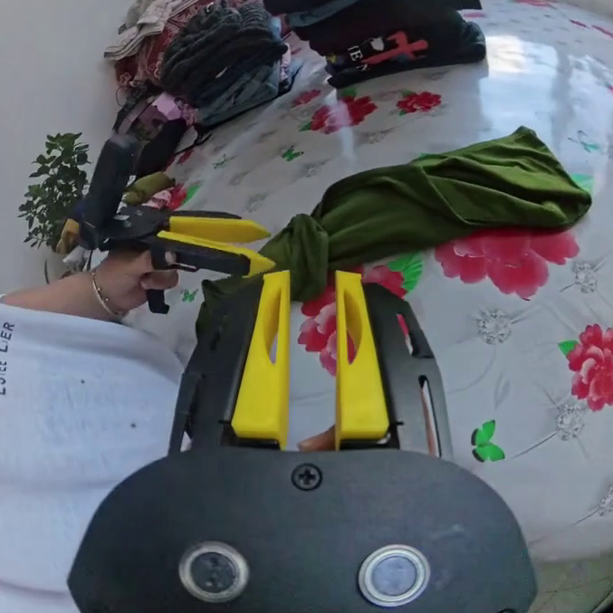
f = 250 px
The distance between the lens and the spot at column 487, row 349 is 24.0 centimeters.
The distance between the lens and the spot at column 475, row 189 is 25.4 centimeters.
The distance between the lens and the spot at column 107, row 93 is 92.8 centimeters.
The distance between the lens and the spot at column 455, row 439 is 22.3 centimeters.
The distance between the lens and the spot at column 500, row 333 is 23.7 centimeters.
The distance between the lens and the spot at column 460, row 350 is 25.4 centimeters.
